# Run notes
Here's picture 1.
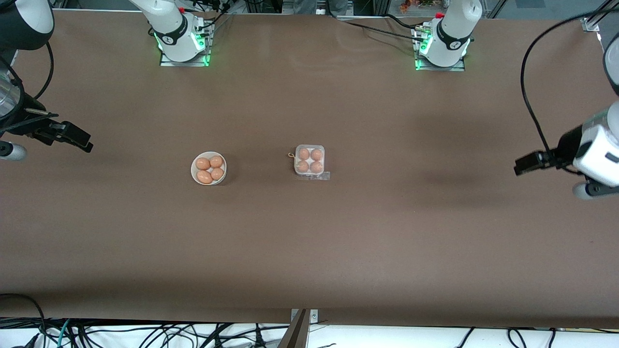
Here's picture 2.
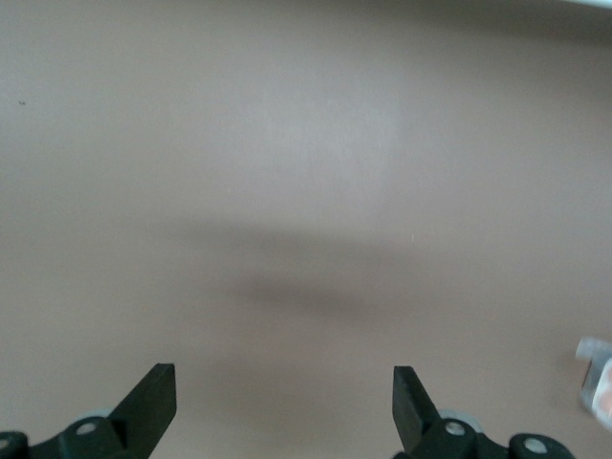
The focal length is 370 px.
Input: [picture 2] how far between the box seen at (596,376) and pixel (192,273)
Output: Best guess: 62.9 cm.
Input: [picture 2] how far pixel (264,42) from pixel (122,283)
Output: Around 40.8 cm.
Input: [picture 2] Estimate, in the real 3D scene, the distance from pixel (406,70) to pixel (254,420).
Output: I'd say 57.6 cm.
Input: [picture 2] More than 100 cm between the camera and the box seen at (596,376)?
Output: nope
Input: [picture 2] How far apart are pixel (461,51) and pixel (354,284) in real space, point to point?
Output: They're about 35.9 cm apart.
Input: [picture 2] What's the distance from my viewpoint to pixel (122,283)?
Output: I'd estimate 56.0 cm.
